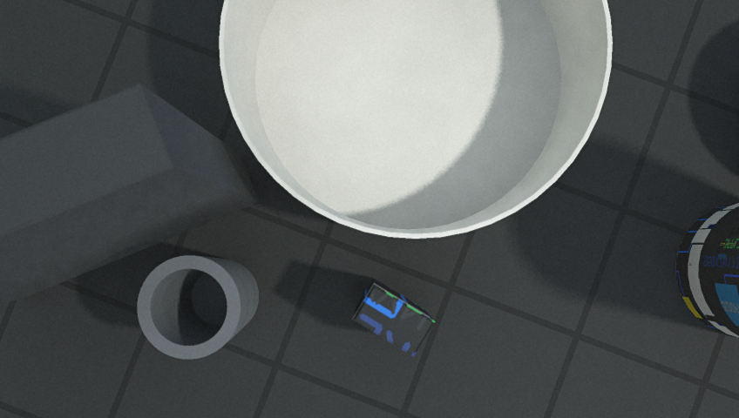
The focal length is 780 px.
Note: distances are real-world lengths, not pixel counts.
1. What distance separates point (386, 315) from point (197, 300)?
about 3.5 in
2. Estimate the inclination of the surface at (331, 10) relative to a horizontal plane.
about 0°
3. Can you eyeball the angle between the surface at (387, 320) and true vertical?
about 90°
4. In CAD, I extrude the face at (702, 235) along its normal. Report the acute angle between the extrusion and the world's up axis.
about 90°
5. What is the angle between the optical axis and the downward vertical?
about 3°
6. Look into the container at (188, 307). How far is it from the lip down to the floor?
about 2.0 in
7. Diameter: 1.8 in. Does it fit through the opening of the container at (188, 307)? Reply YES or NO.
NO
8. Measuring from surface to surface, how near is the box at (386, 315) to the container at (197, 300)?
about 1.5 in
